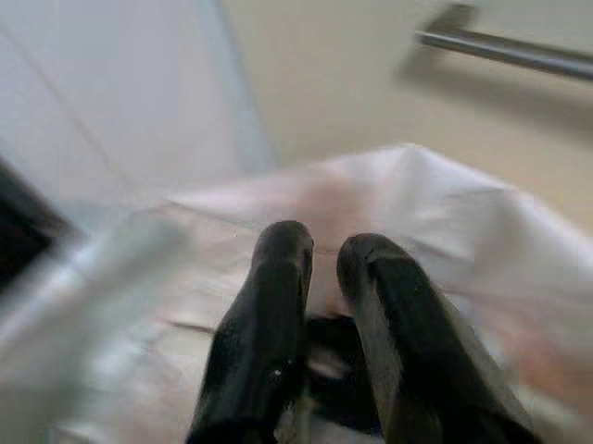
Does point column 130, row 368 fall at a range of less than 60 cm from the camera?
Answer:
yes
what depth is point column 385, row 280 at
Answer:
7.1 cm
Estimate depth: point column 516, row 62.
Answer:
17.6 cm
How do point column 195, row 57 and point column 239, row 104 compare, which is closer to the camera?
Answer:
point column 195, row 57
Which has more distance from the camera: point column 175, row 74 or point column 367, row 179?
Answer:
point column 175, row 74
